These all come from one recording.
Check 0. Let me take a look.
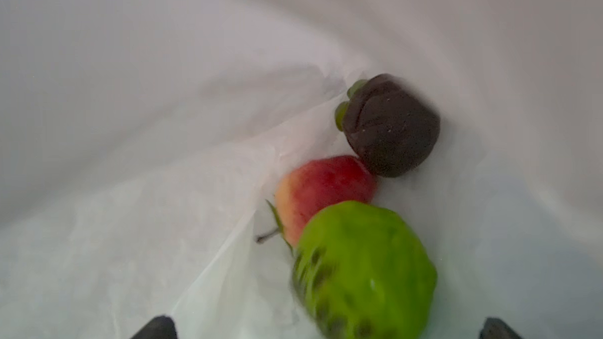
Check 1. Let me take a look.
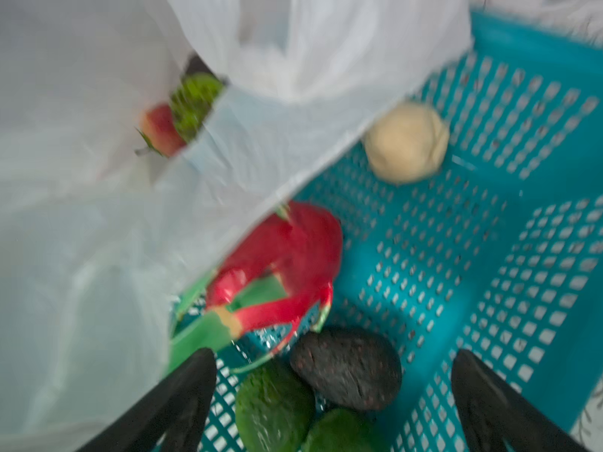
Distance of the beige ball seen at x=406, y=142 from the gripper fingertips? 16.2 centimeters
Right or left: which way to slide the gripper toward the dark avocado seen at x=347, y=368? right
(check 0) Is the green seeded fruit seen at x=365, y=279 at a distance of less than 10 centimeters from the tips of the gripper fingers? yes
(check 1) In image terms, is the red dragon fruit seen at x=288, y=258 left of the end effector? yes
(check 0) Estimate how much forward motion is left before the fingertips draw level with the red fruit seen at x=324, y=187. 8.8 centimeters
